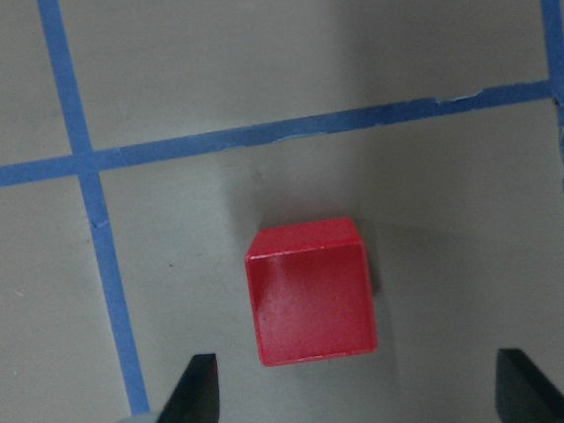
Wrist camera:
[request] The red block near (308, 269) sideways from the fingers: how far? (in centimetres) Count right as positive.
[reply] -1.6
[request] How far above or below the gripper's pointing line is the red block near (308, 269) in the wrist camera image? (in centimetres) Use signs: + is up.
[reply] +2.7
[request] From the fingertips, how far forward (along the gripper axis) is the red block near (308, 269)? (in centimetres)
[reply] 2.4
